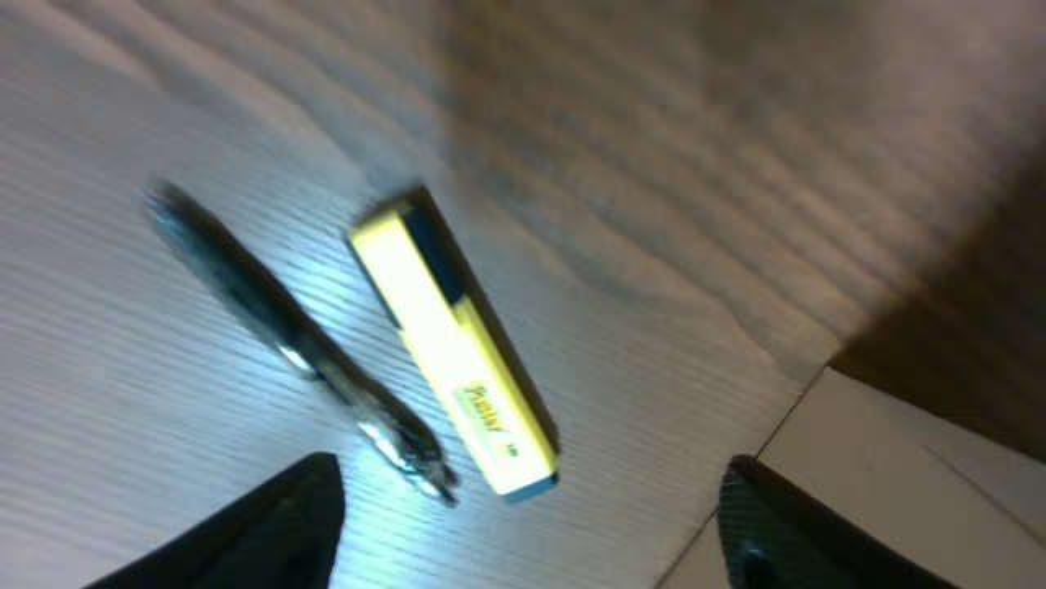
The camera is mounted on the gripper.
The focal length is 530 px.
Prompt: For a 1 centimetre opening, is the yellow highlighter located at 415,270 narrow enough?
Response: Nope

